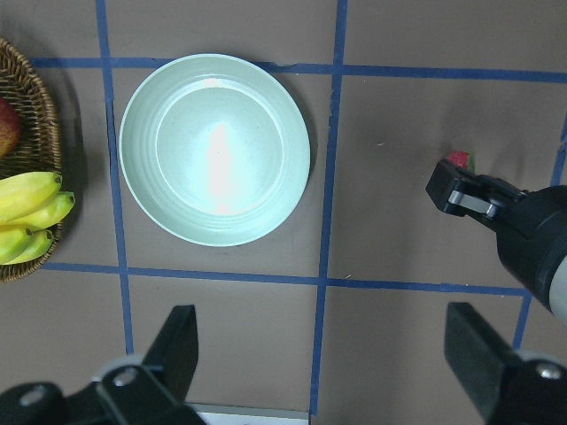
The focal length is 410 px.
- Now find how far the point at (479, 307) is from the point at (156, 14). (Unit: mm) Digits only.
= 477
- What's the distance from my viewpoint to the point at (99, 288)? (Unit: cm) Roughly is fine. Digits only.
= 50
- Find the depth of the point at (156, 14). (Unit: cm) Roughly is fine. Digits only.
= 41
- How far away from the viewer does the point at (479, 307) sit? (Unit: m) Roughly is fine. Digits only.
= 0.49
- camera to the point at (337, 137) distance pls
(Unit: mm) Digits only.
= 436
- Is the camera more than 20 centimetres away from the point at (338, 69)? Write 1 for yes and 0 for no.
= 1
